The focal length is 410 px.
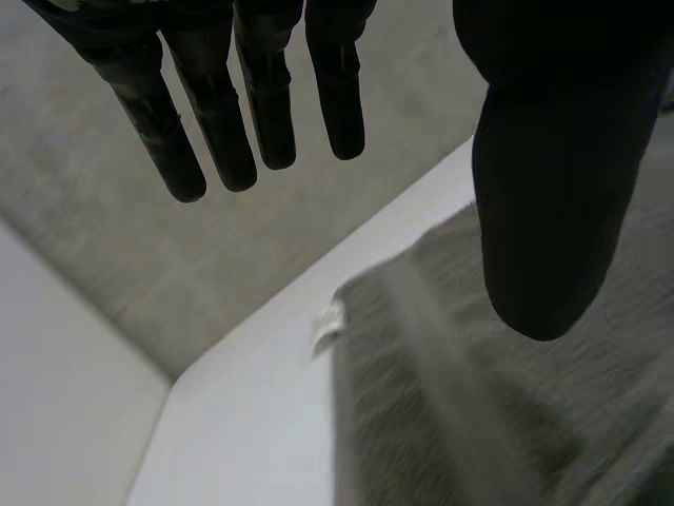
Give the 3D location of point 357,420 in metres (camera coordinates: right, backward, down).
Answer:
(0.013, -0.279, 0.110)

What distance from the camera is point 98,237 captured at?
2.044 ft

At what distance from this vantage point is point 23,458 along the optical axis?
0.378 metres

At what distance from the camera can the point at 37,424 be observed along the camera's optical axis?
41.3 cm

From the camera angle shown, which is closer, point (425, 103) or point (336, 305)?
point (336, 305)

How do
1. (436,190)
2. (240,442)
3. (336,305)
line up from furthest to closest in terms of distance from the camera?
(436,190), (336,305), (240,442)

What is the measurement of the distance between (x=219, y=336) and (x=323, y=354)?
1.137ft

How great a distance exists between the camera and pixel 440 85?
67.7 centimetres

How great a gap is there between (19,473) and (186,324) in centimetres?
32.2

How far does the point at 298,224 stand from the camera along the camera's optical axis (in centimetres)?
67.6

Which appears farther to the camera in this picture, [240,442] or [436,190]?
[436,190]

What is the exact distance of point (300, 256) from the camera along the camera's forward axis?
687mm

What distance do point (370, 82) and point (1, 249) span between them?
1.909ft

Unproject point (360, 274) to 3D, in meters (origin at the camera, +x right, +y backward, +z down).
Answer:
(0.028, -0.509, 0.022)

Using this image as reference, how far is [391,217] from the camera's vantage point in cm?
62.0

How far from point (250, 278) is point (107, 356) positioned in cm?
23.2

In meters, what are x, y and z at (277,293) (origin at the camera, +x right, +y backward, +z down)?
(-0.101, -0.690, 0.062)

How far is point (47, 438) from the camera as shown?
16.23 inches

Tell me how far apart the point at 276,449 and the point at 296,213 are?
1.376 ft

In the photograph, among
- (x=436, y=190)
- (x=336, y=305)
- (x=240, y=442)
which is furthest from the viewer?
(x=436, y=190)

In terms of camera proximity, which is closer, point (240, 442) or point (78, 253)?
point (240, 442)

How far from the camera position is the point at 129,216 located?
62.5 centimetres

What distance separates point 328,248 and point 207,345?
25.6cm
